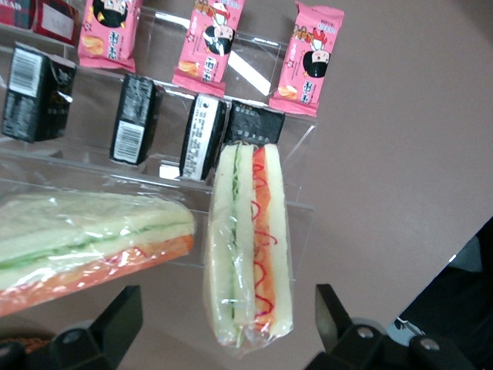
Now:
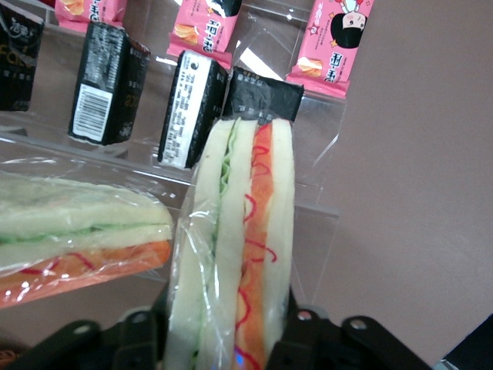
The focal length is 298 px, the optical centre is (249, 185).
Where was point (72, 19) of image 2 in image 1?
[92, 57]
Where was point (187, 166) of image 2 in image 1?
[202, 179]
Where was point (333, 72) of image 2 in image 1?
[306, 96]
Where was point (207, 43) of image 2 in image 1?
[206, 75]
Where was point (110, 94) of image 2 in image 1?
[142, 127]
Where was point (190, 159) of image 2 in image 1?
[204, 173]
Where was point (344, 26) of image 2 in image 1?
[313, 61]
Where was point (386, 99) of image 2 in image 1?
[348, 111]
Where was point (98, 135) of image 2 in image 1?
[134, 158]
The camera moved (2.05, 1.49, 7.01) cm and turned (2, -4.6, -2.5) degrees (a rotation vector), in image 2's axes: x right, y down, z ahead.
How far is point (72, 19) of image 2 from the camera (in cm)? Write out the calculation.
In image 1: (92, 57)
Lens distortion: small
Without the rotation = (92, 57) rotated by (-2, 4.6, 2.5) degrees = (128, 68)
Parallax in x = 128 - 72 = 56 px
Pixels from centre = 128 - 249 = -121 px
Depth = (focal length * move right - pixels from centre * move ahead) / parallax = (298 * 2.05 - (-121) * 7.01) / 56 = (610.9 - (-848.21)) / 56 = 1459.11 / 56 = 26.1 cm
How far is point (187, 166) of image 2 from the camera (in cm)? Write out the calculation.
In image 1: (202, 179)
Lens distortion: small
Without the rotation = (202, 179) rotated by (-2, 4.6, 2.5) degrees = (226, 188)
Parallax in x = 226 - 187 = 39 px
Pixels from centre = 226 - 249 = -23 px
Depth = (focal length * move right - pixels from centre * move ahead) / parallax = (298 * 2.05 - (-23) * 7.01) / 39 = (610.9 - (-161.23)) / 39 = 772.13 / 39 = 19.8 cm
